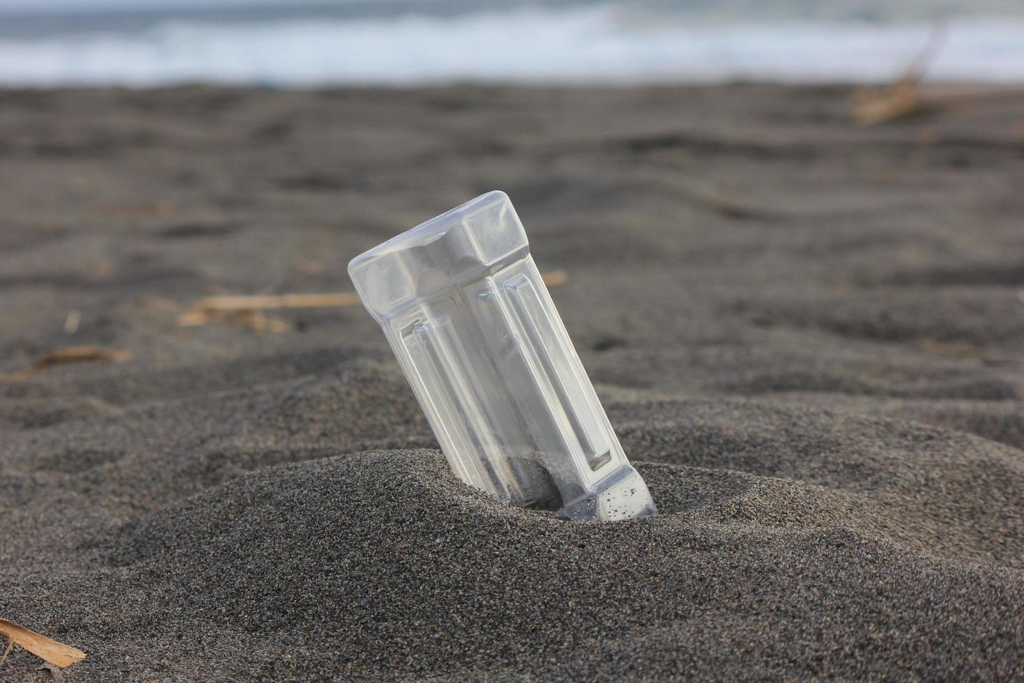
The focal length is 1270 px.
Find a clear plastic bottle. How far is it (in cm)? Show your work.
Location: (496, 364)
Edge pixels: (413, 228), (603, 520)
Size in pixels = sqrt((603 - 413)^2 + (520 - 228)^2) = 348 px
Physical size: about 12.8 cm
Distance from the camera = focal length * physical size / size in pixels = 1270 * 12.8 / 348 = 46.7 cm
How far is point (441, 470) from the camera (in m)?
0.477
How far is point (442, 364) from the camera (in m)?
0.468
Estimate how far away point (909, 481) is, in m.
0.519
